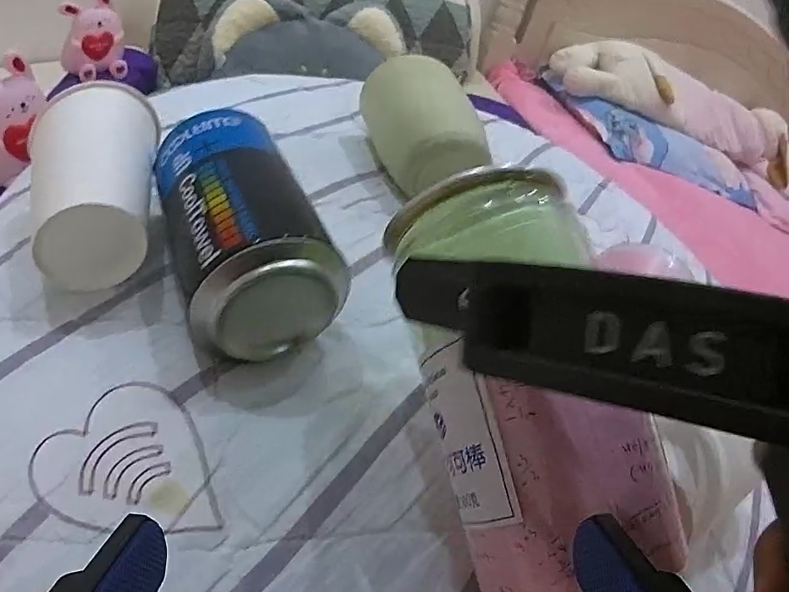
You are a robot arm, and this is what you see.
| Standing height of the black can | 6 cm |
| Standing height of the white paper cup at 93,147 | 6 cm |
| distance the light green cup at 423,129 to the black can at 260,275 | 18 cm |
